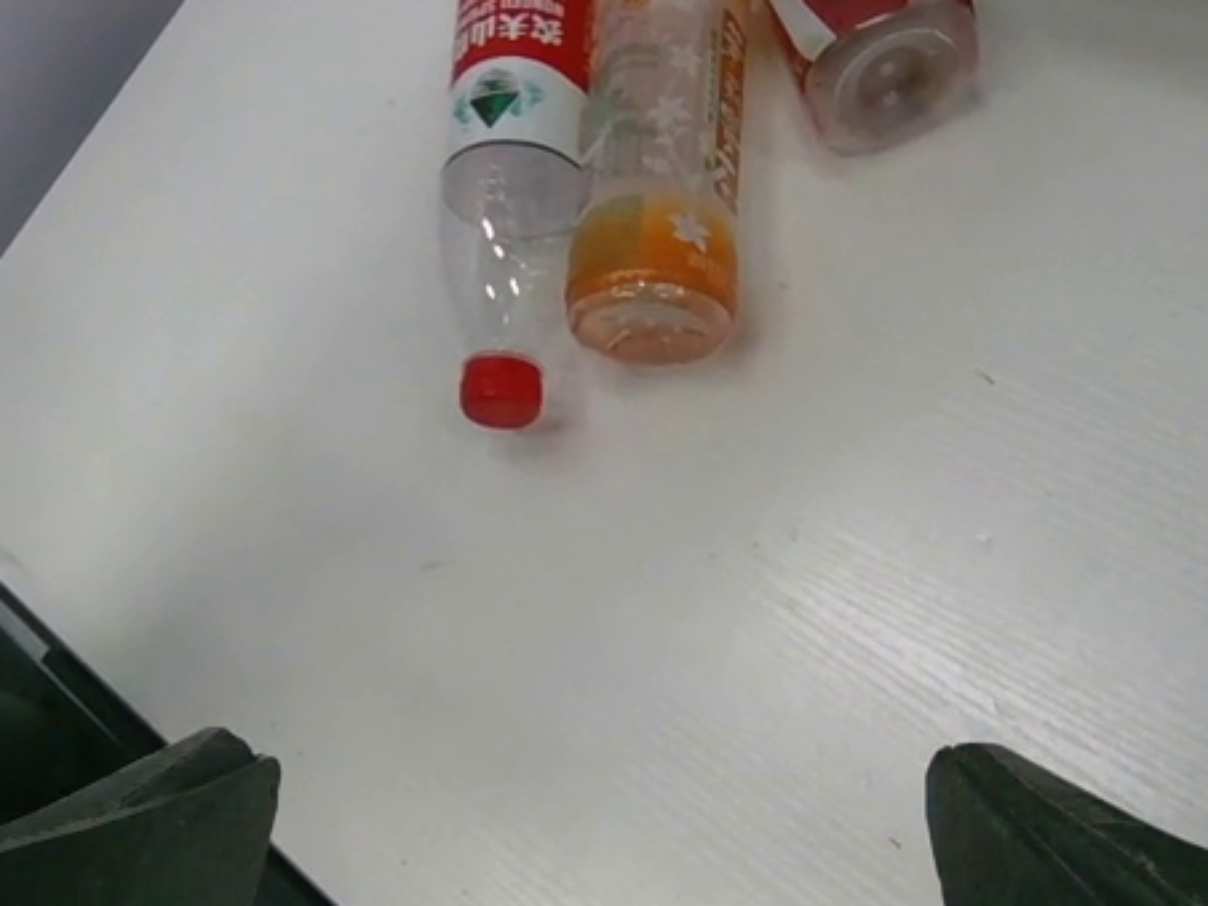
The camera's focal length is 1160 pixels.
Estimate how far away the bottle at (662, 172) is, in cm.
43.4
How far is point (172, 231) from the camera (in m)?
0.589
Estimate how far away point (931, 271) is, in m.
0.436
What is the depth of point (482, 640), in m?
0.462
